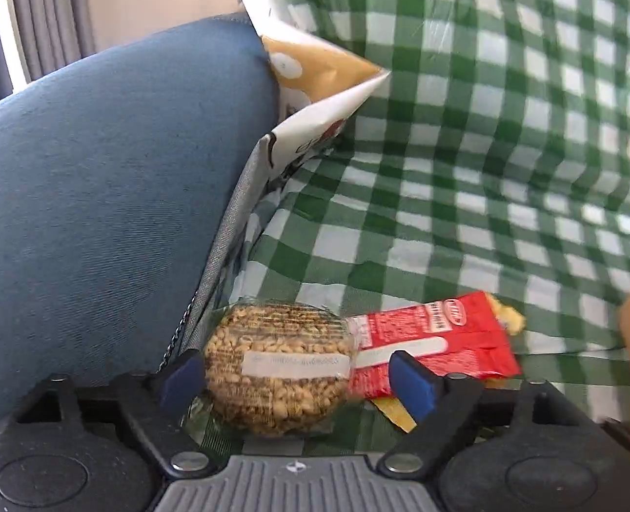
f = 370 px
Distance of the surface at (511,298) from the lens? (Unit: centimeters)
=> 25.9
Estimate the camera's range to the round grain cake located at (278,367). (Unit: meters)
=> 0.171
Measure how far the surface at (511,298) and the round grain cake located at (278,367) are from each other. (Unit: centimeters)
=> 19.7
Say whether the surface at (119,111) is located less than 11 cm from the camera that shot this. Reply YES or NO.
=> NO.
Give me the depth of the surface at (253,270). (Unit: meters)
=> 0.260
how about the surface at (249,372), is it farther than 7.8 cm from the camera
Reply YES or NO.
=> YES.
